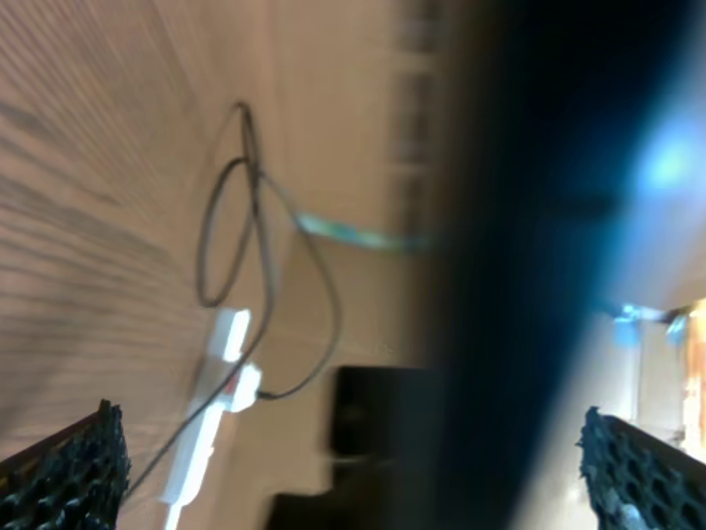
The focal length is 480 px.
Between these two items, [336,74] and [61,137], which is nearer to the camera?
[61,137]

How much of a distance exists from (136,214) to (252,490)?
74.3 cm

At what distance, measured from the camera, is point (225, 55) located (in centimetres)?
36.4

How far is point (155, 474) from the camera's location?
1.445ft

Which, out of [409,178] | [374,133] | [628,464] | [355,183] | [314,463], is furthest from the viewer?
[314,463]

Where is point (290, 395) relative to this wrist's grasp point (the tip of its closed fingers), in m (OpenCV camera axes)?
(-0.119, 0.215, 0.819)

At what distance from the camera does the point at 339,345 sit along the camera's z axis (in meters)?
0.94

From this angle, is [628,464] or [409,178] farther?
[409,178]

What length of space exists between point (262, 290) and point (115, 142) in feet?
1.72

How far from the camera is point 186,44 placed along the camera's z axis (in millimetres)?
295

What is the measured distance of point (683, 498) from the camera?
0.07 meters

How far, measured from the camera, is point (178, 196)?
0.34 metres

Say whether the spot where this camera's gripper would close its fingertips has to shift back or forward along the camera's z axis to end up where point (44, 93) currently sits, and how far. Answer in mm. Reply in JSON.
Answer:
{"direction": "forward", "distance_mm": 90}

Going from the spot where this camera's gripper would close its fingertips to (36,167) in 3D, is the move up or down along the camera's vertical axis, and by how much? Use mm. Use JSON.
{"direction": "up", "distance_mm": 73}

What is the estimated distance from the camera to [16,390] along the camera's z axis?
0.21 meters

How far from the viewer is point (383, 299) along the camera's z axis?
3.189 feet

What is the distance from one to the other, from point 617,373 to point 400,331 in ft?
1.49

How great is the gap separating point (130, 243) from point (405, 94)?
0.35 m

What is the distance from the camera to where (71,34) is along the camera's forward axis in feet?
0.63

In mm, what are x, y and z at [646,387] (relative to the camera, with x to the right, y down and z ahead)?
(602, 252, 967)

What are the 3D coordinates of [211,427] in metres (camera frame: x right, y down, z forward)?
(-0.152, 0.175, 0.514)

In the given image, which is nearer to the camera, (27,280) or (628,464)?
(628,464)

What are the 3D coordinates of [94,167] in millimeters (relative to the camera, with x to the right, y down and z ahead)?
(-124, -47, 230)

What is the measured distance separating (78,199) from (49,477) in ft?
0.60

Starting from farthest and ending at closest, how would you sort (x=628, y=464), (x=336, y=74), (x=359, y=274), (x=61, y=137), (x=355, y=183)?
(x=359, y=274)
(x=355, y=183)
(x=336, y=74)
(x=61, y=137)
(x=628, y=464)

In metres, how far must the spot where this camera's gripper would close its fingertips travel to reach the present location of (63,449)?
0.05

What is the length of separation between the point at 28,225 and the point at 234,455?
784 millimetres
